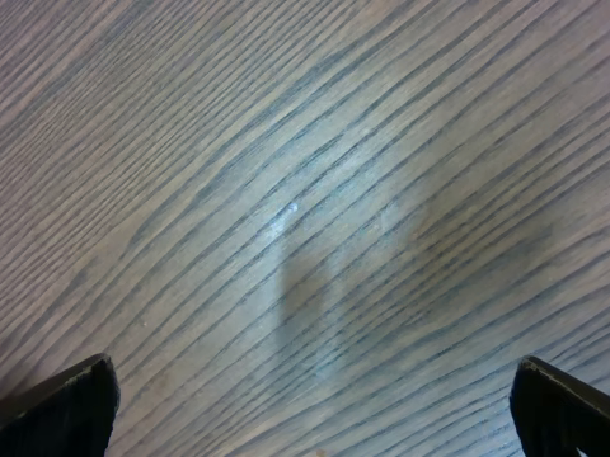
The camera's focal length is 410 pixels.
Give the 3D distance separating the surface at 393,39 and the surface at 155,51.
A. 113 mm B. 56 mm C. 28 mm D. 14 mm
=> A. 113 mm
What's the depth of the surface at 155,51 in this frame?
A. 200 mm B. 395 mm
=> A. 200 mm
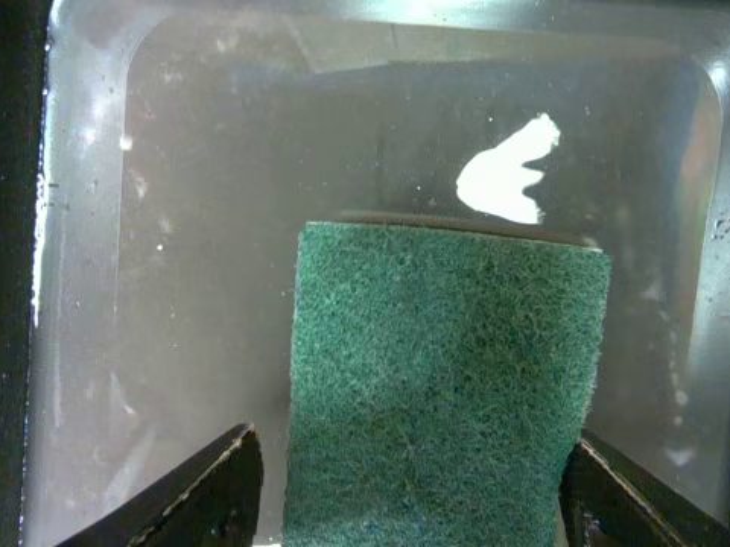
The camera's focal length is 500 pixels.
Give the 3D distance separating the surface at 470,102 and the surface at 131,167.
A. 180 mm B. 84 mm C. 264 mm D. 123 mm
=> B. 84 mm
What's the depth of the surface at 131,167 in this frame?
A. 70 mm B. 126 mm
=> B. 126 mm
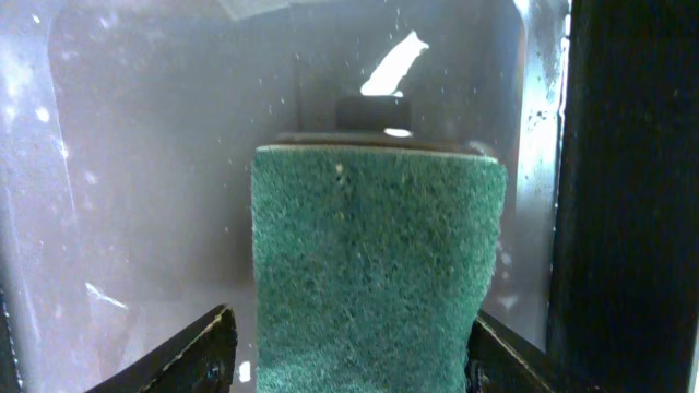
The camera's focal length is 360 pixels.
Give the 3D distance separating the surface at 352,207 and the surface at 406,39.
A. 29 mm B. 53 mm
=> B. 53 mm
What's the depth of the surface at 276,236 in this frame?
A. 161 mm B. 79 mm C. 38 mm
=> B. 79 mm
